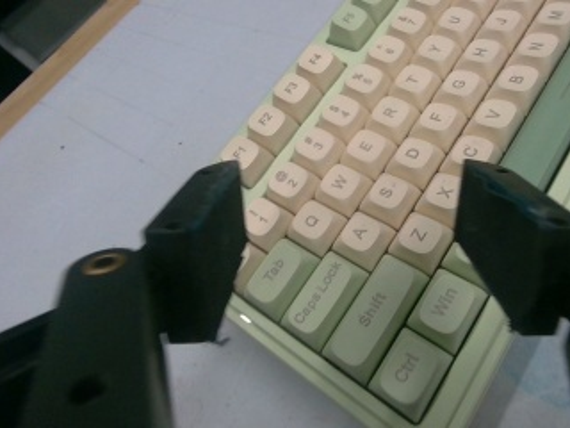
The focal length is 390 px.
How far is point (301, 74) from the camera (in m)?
0.180
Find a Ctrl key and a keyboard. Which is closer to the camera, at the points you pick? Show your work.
Ctrl key: pixel (414, 368), depth ≈ 11.6 cm
Keyboard: pixel (430, 84), depth ≈ 16.2 cm
Compare the depths: 11.6 < 16.2
Closer: Ctrl key
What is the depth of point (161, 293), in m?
0.076
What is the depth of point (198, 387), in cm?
16.3
